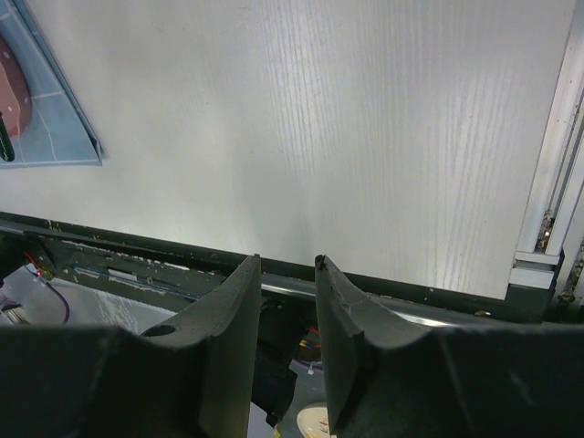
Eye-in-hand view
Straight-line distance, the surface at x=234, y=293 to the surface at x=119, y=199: 44.5 centimeters.
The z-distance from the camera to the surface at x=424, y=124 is 26.5 centimeters.
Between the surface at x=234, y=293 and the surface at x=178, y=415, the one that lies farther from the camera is the surface at x=234, y=293.
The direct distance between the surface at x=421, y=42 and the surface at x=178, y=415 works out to 25.7 centimeters.
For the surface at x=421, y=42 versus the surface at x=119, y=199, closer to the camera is the surface at x=421, y=42.
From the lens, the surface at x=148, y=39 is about 31.9 centimeters away.
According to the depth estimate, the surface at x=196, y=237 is 46.2 centimeters from the camera.
